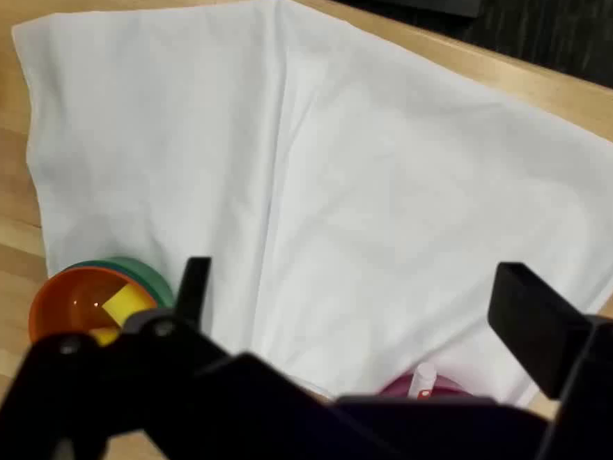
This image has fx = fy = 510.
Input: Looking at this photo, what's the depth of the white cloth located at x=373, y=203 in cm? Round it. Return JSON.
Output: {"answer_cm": 44}
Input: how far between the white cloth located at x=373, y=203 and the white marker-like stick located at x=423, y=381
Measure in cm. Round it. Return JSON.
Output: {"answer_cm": 15}
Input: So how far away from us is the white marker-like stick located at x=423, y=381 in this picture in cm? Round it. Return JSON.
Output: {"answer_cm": 42}
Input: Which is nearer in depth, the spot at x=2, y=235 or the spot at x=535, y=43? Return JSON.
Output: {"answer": "spot at x=2, y=235"}
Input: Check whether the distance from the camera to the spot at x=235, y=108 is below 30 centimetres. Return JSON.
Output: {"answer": false}
